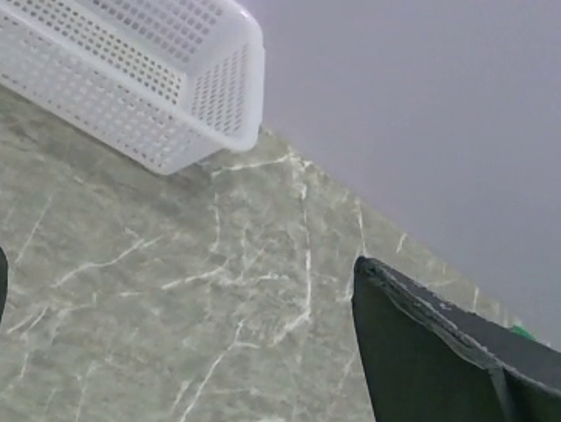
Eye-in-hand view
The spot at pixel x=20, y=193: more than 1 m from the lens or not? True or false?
False
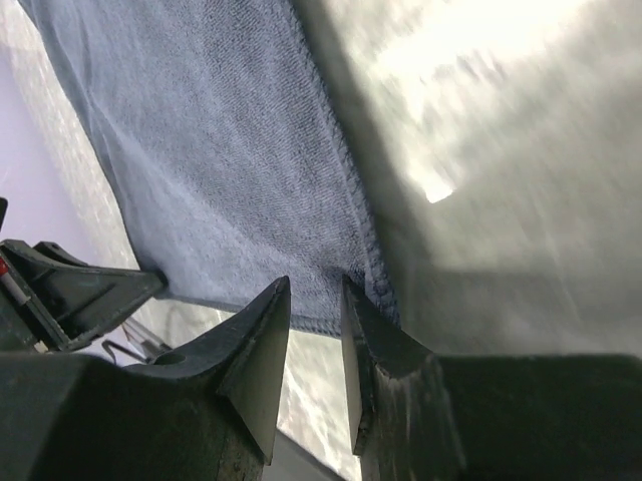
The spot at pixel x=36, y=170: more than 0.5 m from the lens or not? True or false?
True
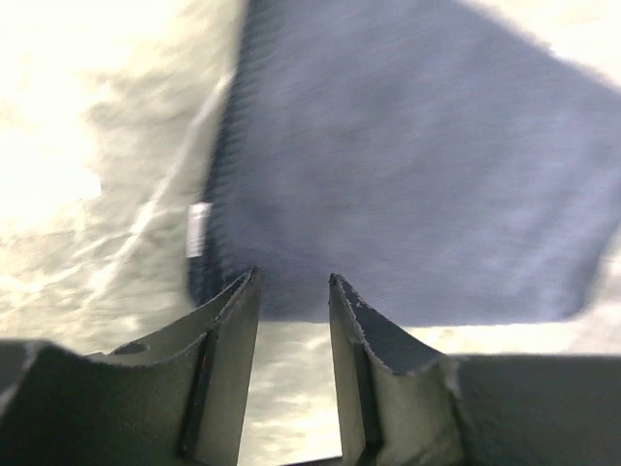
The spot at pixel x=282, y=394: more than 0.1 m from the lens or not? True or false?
True
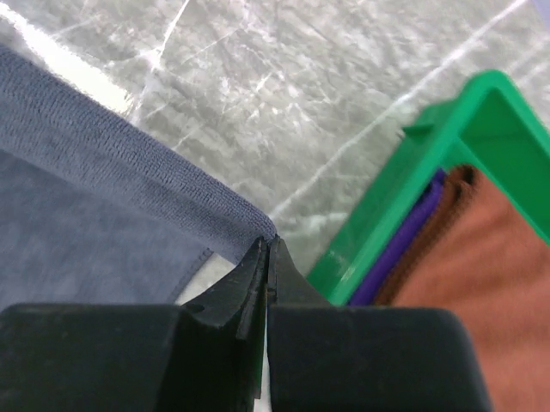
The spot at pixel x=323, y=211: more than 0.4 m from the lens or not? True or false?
False
